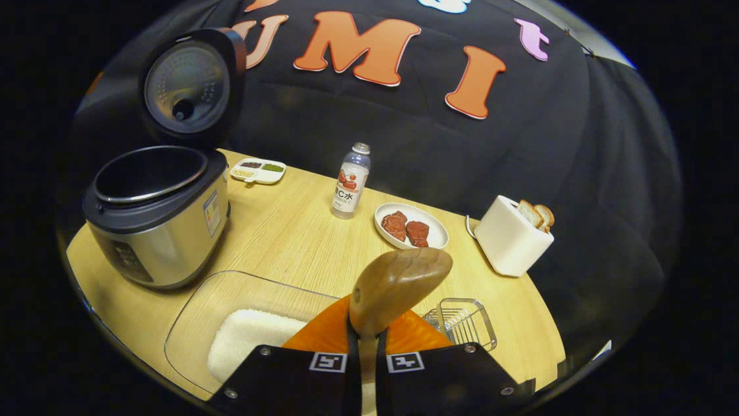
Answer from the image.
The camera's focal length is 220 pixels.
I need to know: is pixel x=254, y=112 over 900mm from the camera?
no
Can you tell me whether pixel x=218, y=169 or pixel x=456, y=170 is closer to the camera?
pixel x=218, y=169
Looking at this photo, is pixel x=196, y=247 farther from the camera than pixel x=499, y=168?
no
